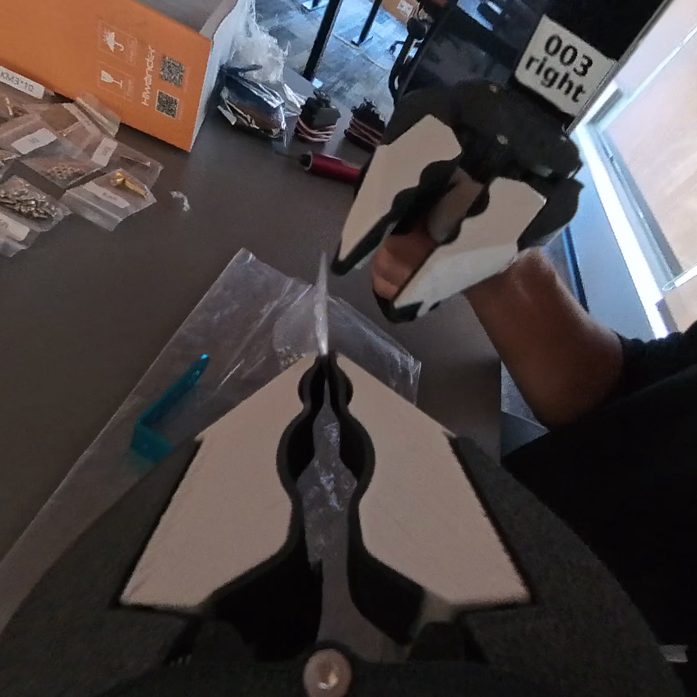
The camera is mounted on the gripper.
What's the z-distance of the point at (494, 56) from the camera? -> About 2.00 m
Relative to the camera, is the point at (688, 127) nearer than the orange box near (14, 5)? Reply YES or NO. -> NO
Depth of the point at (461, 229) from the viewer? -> About 0.17 m
